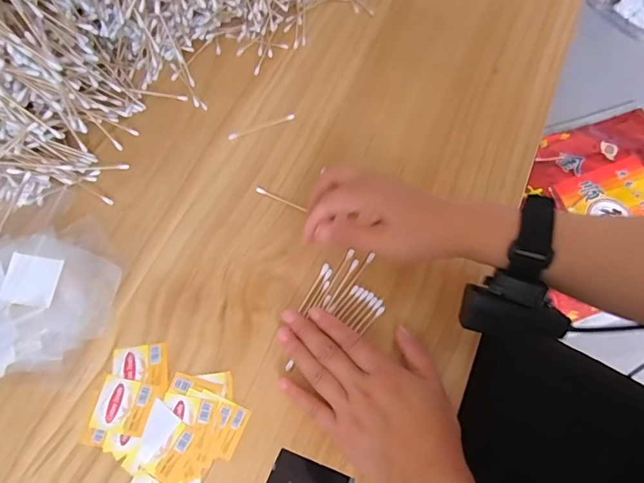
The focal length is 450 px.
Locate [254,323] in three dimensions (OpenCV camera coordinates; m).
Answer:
(-0.058, 0.070, 0.381)

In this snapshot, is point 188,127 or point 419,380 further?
point 188,127

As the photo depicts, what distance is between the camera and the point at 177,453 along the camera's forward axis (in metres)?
0.340

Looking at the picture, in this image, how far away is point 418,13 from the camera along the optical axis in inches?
20.97

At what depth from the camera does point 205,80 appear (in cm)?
48.1

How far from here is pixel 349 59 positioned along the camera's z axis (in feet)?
1.624

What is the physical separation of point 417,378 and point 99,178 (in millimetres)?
341

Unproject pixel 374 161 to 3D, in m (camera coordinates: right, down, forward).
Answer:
(0.052, -0.079, 0.443)

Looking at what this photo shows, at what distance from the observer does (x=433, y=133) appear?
46.2 cm

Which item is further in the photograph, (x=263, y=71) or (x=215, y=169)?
(x=263, y=71)

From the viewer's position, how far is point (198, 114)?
0.462 meters

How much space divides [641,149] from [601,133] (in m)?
0.098

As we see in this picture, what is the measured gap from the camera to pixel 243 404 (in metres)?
0.357

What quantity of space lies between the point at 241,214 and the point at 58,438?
22.9cm

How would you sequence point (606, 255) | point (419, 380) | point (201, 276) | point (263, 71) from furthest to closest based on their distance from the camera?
point (263, 71)
point (201, 276)
point (419, 380)
point (606, 255)

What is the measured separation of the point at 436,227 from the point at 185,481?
0.265 meters

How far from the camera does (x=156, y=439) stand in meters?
0.343

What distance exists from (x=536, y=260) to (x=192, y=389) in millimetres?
277

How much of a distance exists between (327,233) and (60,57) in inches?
11.46

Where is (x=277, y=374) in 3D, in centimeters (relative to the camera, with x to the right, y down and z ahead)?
(-3.6, 10.8, 36.5)

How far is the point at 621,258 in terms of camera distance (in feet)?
0.951

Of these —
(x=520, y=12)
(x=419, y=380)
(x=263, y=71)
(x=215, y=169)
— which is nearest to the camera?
(x=419, y=380)
